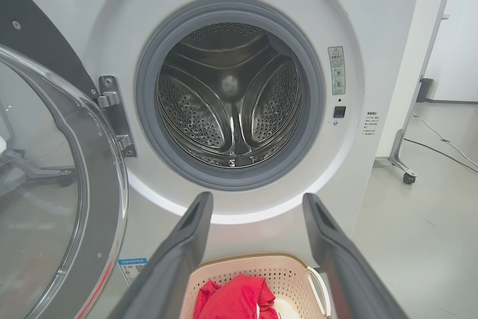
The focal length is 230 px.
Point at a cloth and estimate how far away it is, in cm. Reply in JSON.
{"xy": [227, 313], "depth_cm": 41.7}
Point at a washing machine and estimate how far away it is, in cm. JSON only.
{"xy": [149, 102], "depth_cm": 36.0}
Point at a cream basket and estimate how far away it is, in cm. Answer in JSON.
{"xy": [287, 273], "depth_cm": 52.8}
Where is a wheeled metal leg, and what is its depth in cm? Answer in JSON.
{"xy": [396, 159], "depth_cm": 119.1}
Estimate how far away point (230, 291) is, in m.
0.454
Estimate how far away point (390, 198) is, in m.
1.095
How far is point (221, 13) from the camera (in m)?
0.315
